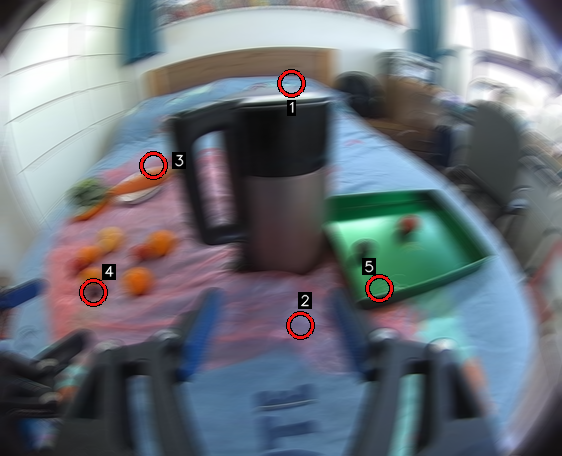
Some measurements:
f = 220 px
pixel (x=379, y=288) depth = 27.2 cm.
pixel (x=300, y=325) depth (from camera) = 23.3 cm.
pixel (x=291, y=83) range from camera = 117.1 cm.
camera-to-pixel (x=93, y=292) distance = 26.9 cm.
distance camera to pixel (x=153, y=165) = 62.1 cm.
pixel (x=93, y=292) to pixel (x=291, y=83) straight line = 149.1 cm.
